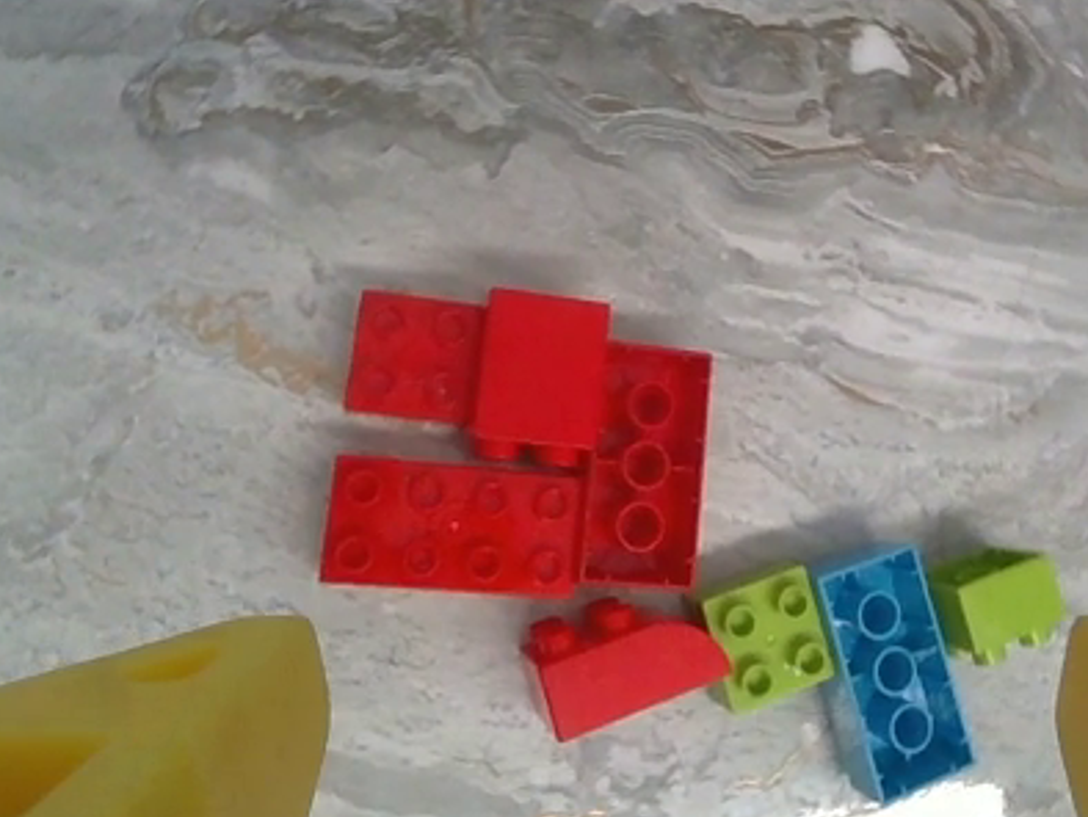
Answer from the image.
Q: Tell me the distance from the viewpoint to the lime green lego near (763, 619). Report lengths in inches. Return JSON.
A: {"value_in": 11.6}
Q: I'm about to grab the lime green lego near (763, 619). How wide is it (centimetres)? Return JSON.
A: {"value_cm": 2.8}
